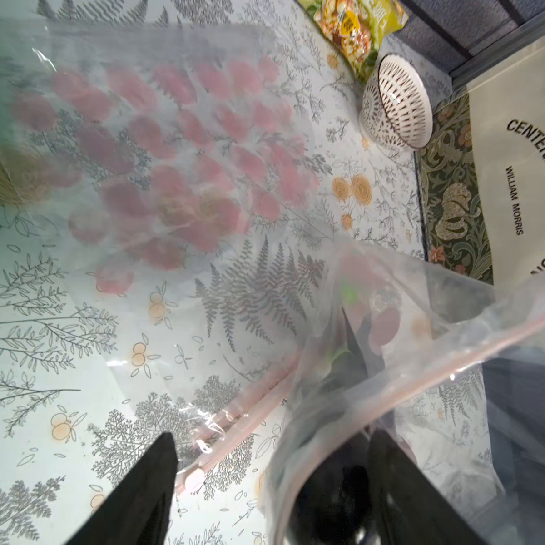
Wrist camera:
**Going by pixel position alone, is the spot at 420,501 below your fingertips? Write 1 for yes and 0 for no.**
1.

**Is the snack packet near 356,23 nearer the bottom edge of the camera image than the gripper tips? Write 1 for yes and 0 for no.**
0.

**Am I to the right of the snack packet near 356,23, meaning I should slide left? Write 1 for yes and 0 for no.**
0

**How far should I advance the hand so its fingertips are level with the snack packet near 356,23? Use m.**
0.401 metres ahead.

